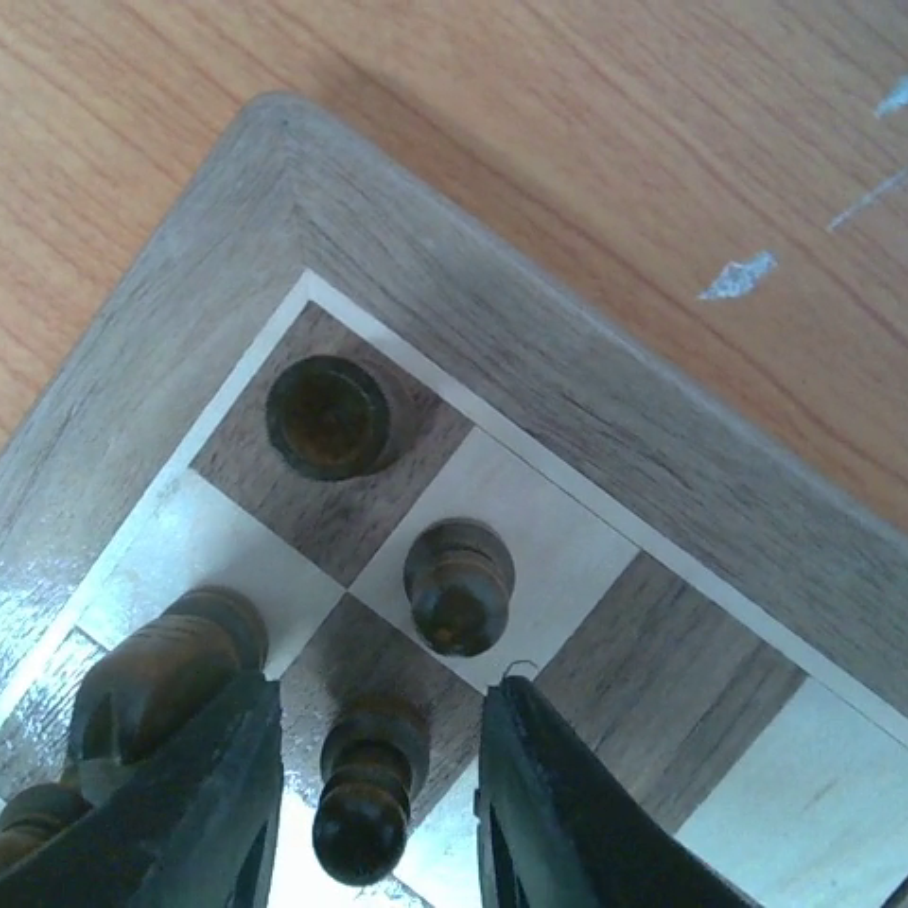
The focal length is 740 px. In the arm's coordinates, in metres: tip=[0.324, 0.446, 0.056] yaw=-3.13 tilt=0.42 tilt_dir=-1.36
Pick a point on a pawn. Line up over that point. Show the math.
Pawn: at (375, 751)
Spot straight below the gripper: (396, 679)
Error right in the picture ≈ -0.002 m
Error up in the picture ≈ -0.008 m
Picture right, in the arm's axes = (cos(yaw), sin(yaw)) = (cos(-3.13), sin(-3.13)) = (-1.000, -0.012)
Picture up, in the arm's axes = (-sin(yaw), cos(yaw)) = (0.012, -1.000)
Move = error right * picture right + error up * picture up = -0.002 * (-1.000, -0.012) + (-0.008) * (0.012, -1.000) = (0.002, 0.008) m
New position = tip + move = (0.324, 0.446) + (0.002, 0.008) = (0.326, 0.454) m
Distance to move = sqrt(0.002^2 + 0.008^2) = 0.008 m
Already lined up (within 0.02 m)? 0.008 < 0.02, so yes
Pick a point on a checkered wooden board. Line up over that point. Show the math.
Checkered wooden board: at (750, 746)
Spot straight below the gripper: (396, 679)
Error right in the picture ≈ 0.051 m
Error up in the picture ≈ -0.009 m
Picture right, in the arm's axes = (cos(yaw), sin(yaw)) = (cos(-3.13), sin(-3.13)) = (-1.000, -0.012)
Picture up, in the arm's axes = (-sin(yaw), cos(yaw)) = (0.012, -1.000)
Move = error right * picture right + error up * picture up = 0.051 * (-1.000, -0.012) + (-0.009) * (0.012, -1.000) = (-0.051, 0.008) m
New position = tip + move = (0.324, 0.446) + (-0.051, 0.008) = (0.273, 0.454) m
Distance to move = sqrt((-0.051)^2 + 0.008^2) = 0.052 m
Already lined up (within 0.02 m)? 0.052 >= 0.02, so no
